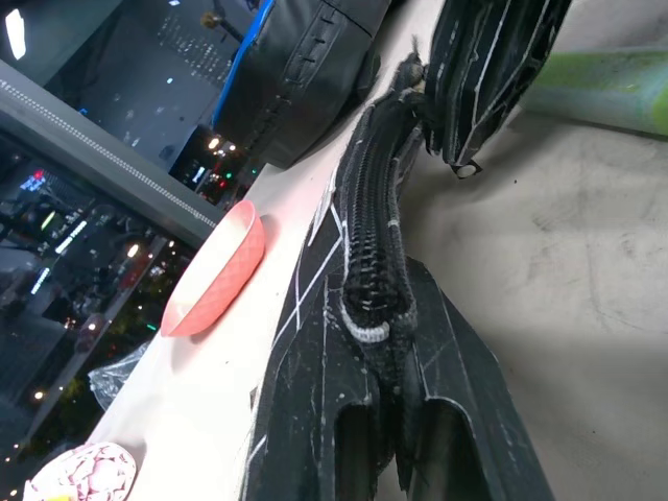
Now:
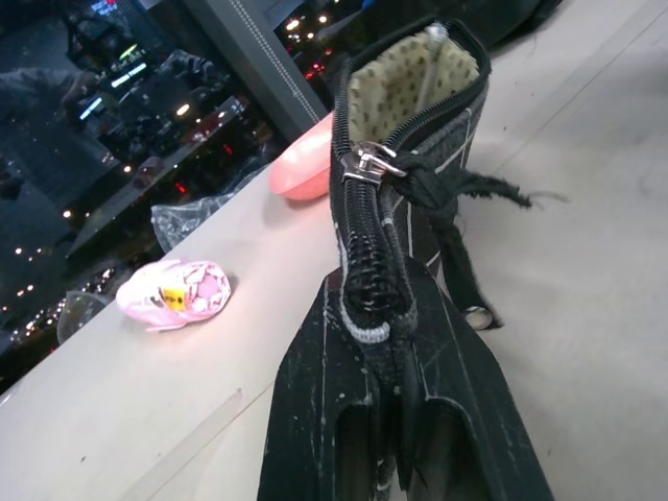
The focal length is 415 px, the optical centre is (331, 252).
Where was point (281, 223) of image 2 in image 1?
[185, 361]
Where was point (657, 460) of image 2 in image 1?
out of view
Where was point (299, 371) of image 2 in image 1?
on the gripper
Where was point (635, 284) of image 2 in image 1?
hidden
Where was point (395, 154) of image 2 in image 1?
moved
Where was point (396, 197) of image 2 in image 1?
on the gripper
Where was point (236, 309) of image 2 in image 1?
[140, 489]
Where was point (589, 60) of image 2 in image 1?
hidden
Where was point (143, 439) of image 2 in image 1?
out of view
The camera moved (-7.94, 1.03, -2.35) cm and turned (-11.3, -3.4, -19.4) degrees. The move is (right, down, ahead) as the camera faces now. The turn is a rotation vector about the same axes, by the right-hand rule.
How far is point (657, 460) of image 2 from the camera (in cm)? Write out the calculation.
Match in image 1: out of view, so can't triangulate
Estimated depth ≈ 11.7 cm
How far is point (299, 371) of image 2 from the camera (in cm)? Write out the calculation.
Match in image 1: it moves with the camera, so can't triangulate
Estimated depth ≈ 6.3 cm
